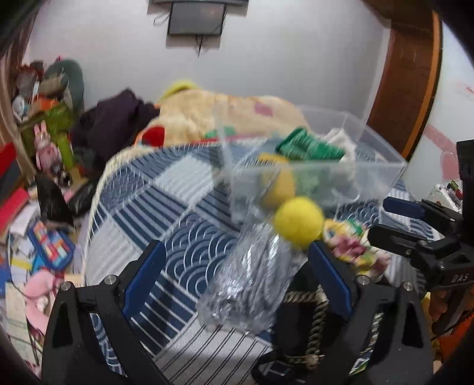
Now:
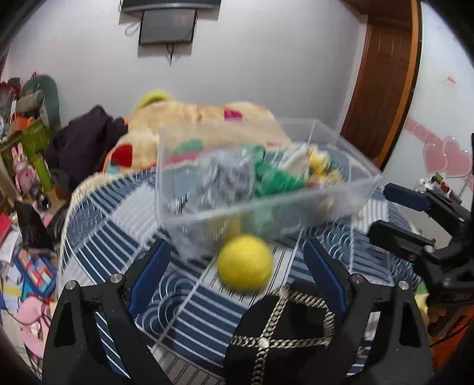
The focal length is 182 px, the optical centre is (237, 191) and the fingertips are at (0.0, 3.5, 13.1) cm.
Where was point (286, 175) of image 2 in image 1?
[328, 145]
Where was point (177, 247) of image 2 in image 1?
[232, 207]
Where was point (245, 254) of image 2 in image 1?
[302, 211]
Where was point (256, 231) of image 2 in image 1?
[306, 195]
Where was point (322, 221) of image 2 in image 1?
[354, 200]
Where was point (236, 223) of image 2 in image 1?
[291, 183]
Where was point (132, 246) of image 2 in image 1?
[179, 208]
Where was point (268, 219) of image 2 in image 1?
[315, 184]
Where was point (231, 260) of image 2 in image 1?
[289, 216]
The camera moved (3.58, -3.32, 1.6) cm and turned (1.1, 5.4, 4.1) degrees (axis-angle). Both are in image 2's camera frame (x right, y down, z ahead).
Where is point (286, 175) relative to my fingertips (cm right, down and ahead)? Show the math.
In image 1: (328, 145)
Lens distortion: too large to triangulate
Depth by eye ≈ 17.7 cm
Right of the camera ≈ 5.0 cm
Down from the camera ≈ -1.6 cm
From the fingertips = (right, down, depth) - fingertips = (5.0, -1.6, 17.7) - (0.0, 3.5, 13.1) = (5.0, -5.1, 4.6) cm
Between the fingers? no
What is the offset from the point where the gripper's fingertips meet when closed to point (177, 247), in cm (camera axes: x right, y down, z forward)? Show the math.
In image 1: (232, 207)
Lens distortion: too large to triangulate
Depth by eye ≈ 14.9 cm
Right of the camera ≈ -5.3 cm
Down from the camera ≈ 4.9 cm
From the fingertips = (right, down, depth) - fingertips = (-5.3, 4.9, 14.9) - (0.0, 3.5, 13.1) = (-5.3, 1.4, 1.8) cm
Between the fingers? no
